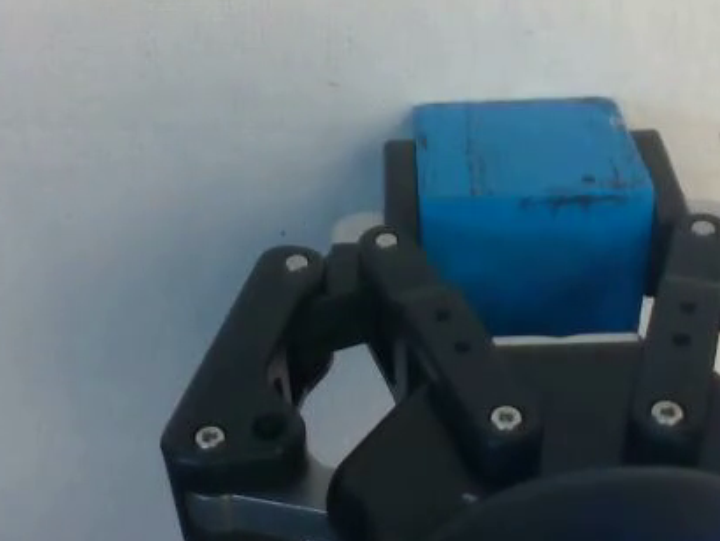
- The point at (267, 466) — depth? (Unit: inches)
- 5.9 in.
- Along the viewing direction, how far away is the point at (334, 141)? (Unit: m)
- 0.273 m.
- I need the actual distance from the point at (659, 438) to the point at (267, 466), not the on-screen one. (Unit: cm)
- 5.4 cm.
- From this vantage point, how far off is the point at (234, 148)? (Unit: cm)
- 27.4 cm.
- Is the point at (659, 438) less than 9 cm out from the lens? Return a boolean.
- False
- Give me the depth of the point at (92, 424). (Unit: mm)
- 322 mm.
